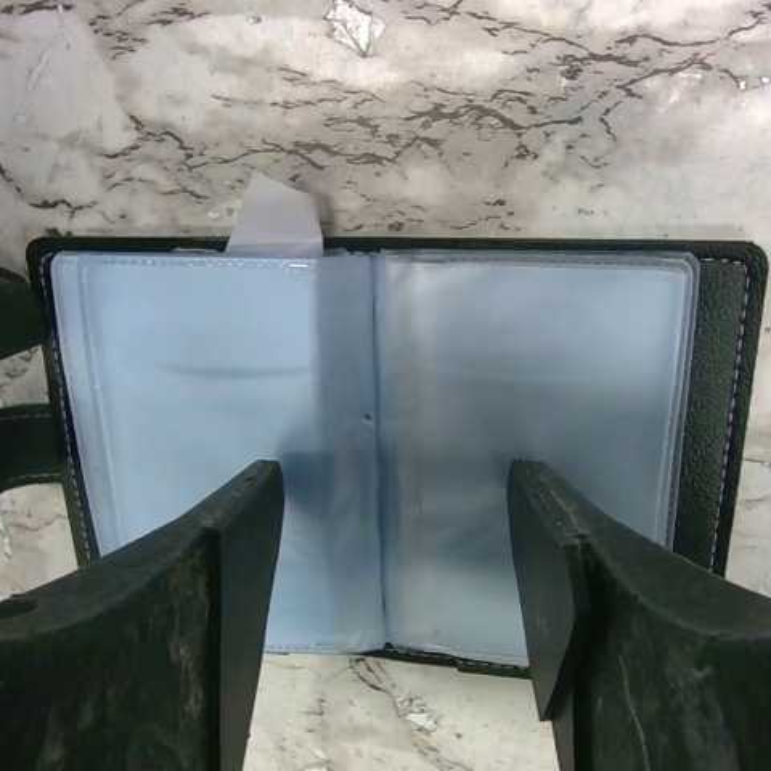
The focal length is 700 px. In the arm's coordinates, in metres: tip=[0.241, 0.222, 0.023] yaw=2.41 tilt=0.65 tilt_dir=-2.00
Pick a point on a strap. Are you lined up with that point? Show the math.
Strap: at (5, 442)
Where the gripper would land if lowered vertically: (403, 467)
Offset right in the picture ~ -0.097 m
Offset up in the picture ~ 0.002 m
Picture right, in the arm's axes = (cos(yaw), sin(yaw)) = (cos(2.41), sin(2.41)) = (-0.744, 0.668)
Picture up, in the arm's axes = (-sin(yaw), cos(yaw)) = (-0.668, -0.744)
Move = offset right * picture right + offset up * picture up = -0.097 * (-0.744, 0.668) + 0.002 * (-0.668, -0.744) = (0.071, -0.066) m
New position = tip + move = (0.241, 0.222) + (0.071, -0.066) = (0.312, 0.156) m
Length of the move = sqrt(0.071**2 + (-0.066)**2) = 0.097 m
Lined up (within 0.02 m)? 0.097 >= 0.02, so no
